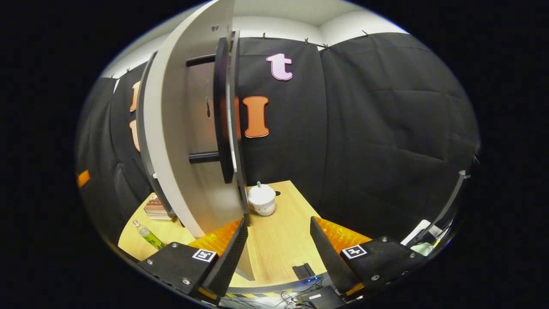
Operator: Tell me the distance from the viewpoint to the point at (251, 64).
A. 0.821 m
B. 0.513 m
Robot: B. 0.513 m
